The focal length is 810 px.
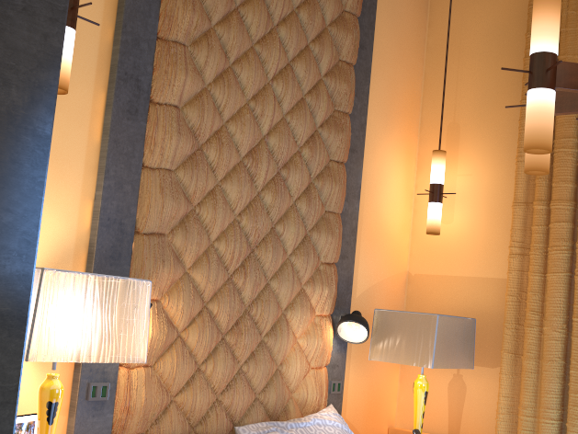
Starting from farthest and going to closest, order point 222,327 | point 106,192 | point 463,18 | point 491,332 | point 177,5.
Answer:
point 463,18 > point 491,332 > point 222,327 > point 177,5 > point 106,192

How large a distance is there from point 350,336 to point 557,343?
1.14 meters

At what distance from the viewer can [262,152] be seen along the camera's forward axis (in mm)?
4141

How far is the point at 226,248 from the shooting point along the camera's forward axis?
3936mm

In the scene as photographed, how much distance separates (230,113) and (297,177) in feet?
1.92

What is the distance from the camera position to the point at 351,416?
16.1ft

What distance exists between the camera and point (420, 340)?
451 cm

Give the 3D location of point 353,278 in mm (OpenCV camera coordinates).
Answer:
(389, 370, 4932)

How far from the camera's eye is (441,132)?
519 cm

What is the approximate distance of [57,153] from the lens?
3.30m

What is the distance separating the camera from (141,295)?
9.47 feet

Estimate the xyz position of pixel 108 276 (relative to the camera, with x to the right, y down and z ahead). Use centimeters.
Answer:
(-62, 20, 278)

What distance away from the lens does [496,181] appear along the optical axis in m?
5.12

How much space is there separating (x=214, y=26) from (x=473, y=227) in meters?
2.21

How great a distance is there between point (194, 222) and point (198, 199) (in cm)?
11

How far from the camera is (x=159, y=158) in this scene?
3.61m

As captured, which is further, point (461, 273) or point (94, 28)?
point (461, 273)

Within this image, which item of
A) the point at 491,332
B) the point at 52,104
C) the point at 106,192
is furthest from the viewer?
the point at 491,332

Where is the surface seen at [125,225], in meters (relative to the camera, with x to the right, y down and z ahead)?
(-0.71, 0.04, 3.50)

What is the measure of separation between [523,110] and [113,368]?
286cm

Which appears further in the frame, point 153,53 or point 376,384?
point 376,384

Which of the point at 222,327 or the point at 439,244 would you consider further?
the point at 439,244

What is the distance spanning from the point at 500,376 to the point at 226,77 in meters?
2.33
